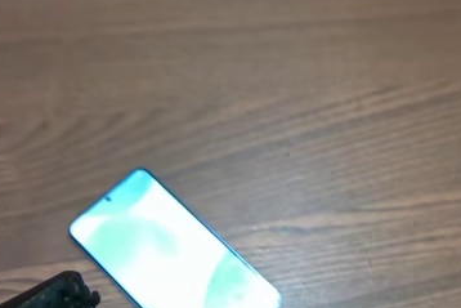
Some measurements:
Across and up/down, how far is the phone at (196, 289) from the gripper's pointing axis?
The alignment correction needed for the phone at (196, 289) in the tool frame is 7.0 centimetres to the left and 16.0 centimetres down.
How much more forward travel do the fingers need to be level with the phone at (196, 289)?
15.9 centimetres more.
